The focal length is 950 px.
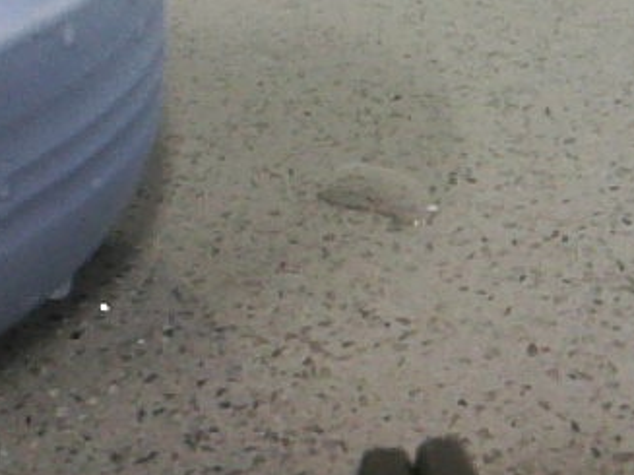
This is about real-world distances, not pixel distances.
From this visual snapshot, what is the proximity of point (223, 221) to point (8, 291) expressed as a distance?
0.227 feet

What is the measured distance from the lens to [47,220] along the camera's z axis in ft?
0.515

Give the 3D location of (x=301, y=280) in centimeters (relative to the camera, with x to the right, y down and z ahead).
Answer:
(-0.3, 0.9, 20.3)

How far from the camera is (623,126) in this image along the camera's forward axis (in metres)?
0.242

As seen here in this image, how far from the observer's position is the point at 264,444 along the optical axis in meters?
0.167

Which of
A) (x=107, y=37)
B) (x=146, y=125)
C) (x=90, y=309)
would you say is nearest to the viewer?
(x=107, y=37)

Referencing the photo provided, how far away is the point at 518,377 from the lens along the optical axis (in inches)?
6.80

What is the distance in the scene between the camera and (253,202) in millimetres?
228

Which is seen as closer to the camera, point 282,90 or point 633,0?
point 282,90

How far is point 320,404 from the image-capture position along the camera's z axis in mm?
173

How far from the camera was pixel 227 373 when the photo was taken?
182mm

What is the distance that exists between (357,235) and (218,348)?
0.145ft

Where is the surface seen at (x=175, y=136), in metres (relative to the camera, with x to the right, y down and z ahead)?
(-0.037, -0.027, 0.259)

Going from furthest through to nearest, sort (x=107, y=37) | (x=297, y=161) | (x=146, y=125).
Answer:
(x=297, y=161)
(x=146, y=125)
(x=107, y=37)

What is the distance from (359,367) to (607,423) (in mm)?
47

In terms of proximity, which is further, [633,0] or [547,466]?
[633,0]

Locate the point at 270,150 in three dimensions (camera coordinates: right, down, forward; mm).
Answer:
(-12, -23, 249)

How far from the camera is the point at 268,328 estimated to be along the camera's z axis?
0.191 meters

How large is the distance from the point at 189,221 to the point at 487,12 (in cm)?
13.9

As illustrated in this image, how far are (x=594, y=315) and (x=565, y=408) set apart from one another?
0.087 feet

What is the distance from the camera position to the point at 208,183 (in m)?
0.238

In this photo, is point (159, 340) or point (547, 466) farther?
point (159, 340)

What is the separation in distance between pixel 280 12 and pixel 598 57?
4.30 inches
